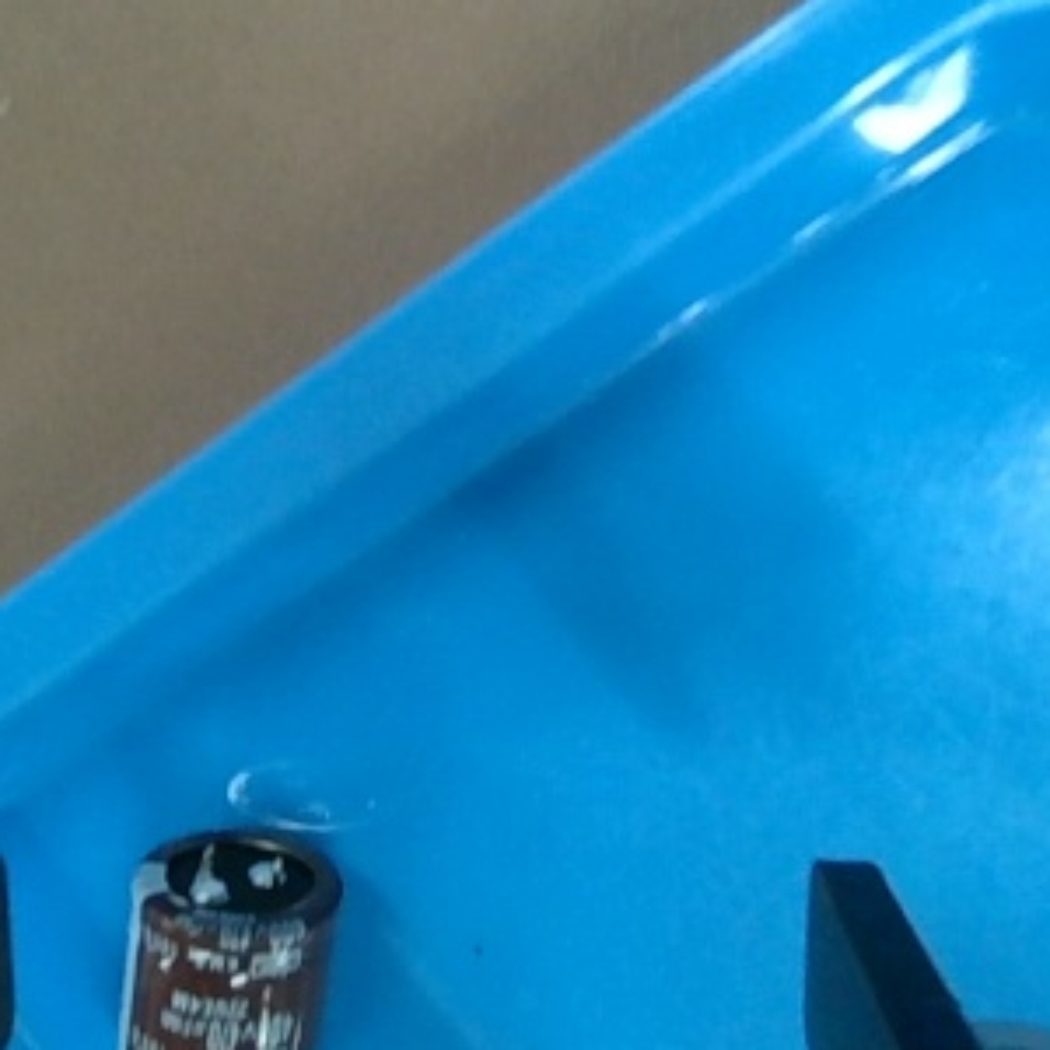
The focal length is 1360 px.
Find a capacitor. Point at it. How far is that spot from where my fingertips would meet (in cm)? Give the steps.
Where the fingertips would meet: at (409, 934), depth ≈ 16.4 cm
Capacitor: at (222, 1020), depth ≈ 18.6 cm
Forward = object depth - fingertip depth = 18.6 - 16.4 = 2.2 cm
Right of the fingertips ≈ -2.7 cm
Down from the fingertips ≈ 2.0 cm
Total distance = √(forward² + right² + down²) = √(2.2² + (-2.7)² + 2.0²) = 4.0 cm
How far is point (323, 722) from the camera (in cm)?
20.7
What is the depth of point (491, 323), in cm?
16.2
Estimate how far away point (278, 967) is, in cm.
18.7
